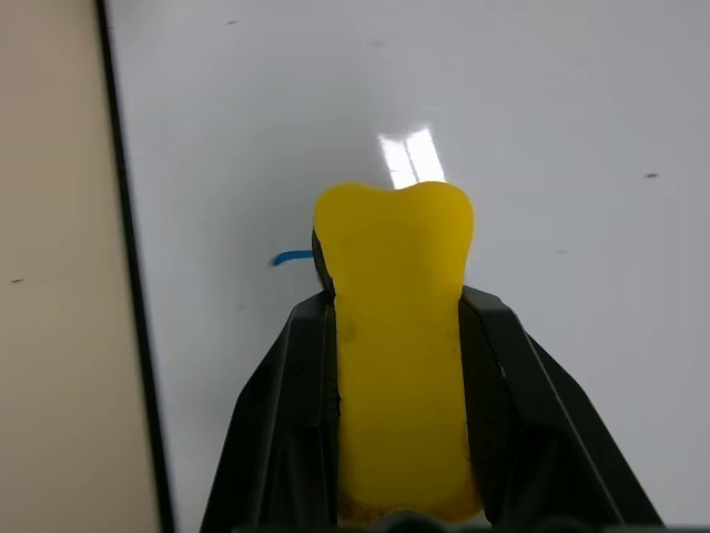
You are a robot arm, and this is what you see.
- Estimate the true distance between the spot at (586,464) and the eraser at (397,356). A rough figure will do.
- about 3 cm
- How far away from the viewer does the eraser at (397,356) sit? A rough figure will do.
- about 8 cm
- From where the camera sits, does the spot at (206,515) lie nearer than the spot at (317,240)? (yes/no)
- yes
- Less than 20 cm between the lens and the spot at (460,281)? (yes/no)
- yes
